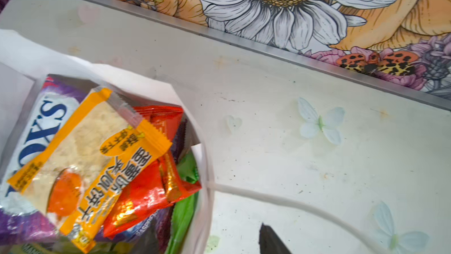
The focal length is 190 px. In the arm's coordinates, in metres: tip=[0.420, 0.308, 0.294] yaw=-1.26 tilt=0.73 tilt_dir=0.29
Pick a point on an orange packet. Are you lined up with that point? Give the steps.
Orange packet: pixel (90, 163)
Spot straight below the gripper: (202, 197)
Gap right in the picture ≈ -0.082 m
Gap up in the picture ≈ 0.038 m
Picture right, in the arm's axes = (cos(yaw), sin(yaw)) = (cos(-1.26), sin(-1.26)) = (0.306, -0.952)
Picture up, in the arm's axes = (-sin(yaw), cos(yaw)) = (0.952, 0.306)
Move = gap right * picture right + gap up * picture up = -0.082 * (0.306, -0.952) + 0.038 * (0.952, 0.306) = (0.011, 0.090) m
New position = tip + move = (0.420, 0.308) + (0.011, 0.090) = (0.431, 0.398) m
Distance to move = sqrt(0.011^2 + 0.090^2) = 0.091 m
Lined up (within 0.02 m)? 0.091 >= 0.02, so no
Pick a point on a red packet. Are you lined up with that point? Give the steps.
Red packet: pixel (146, 192)
Spot straight below the gripper: (202, 197)
Gap right in the picture ≈ -0.044 m
Gap up in the picture ≈ 0.018 m
Picture right, in the arm's axes = (cos(yaw), sin(yaw)) = (cos(-1.26), sin(-1.26)) = (0.306, -0.952)
Picture up, in the arm's axes = (-sin(yaw), cos(yaw)) = (0.952, 0.306)
Move = gap right * picture right + gap up * picture up = -0.044 * (0.306, -0.952) + 0.018 * (0.952, 0.306) = (0.004, 0.047) m
New position = tip + move = (0.420, 0.308) + (0.004, 0.047) = (0.424, 0.355) m
Distance to move = sqrt(0.004^2 + 0.047^2) = 0.047 m
Lined up (within 0.02 m)? 0.047 >= 0.02, so no
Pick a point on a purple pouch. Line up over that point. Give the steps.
Purple pouch: pixel (37, 124)
Spot straight below the gripper: (202, 197)
Gap right in the picture ≈ -0.136 m
Gap up in the picture ≈ 0.069 m
Picture right, in the arm's axes = (cos(yaw), sin(yaw)) = (cos(-1.26), sin(-1.26)) = (0.306, -0.952)
Picture up, in the arm's axes = (-sin(yaw), cos(yaw)) = (0.952, 0.306)
Move = gap right * picture right + gap up * picture up = -0.136 * (0.306, -0.952) + 0.069 * (0.952, 0.306) = (0.024, 0.151) m
New position = tip + move = (0.420, 0.308) + (0.024, 0.151) = (0.444, 0.459) m
Distance to move = sqrt(0.024^2 + 0.151^2) = 0.153 m
Already lined up (within 0.02 m)? 0.153 >= 0.02, so no
